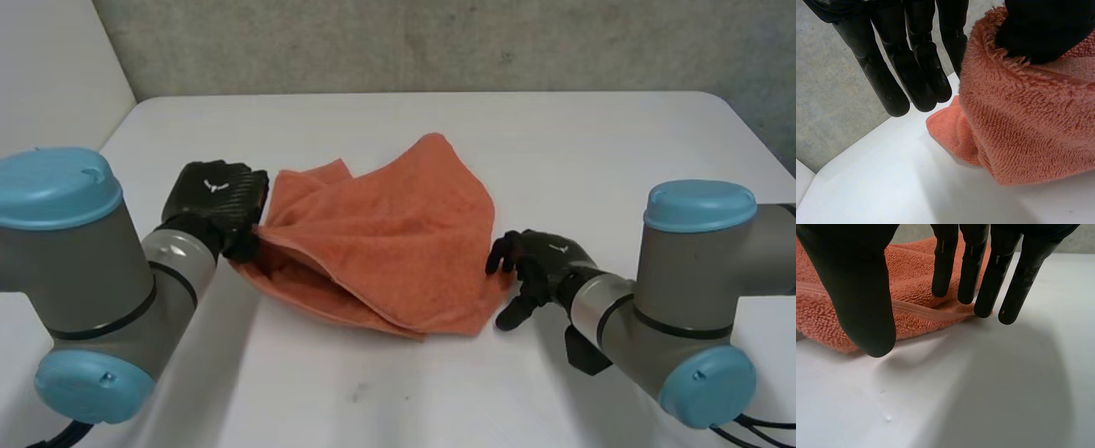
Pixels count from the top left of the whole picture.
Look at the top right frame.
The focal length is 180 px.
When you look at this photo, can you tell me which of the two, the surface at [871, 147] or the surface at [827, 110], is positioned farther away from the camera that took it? The surface at [827, 110].
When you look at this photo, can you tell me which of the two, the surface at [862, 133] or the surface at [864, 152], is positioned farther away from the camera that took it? The surface at [862, 133].
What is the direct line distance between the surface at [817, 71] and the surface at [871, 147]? About 28.3 cm.
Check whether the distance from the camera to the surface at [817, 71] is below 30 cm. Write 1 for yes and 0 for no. 0
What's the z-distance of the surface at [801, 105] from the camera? About 54.4 cm.
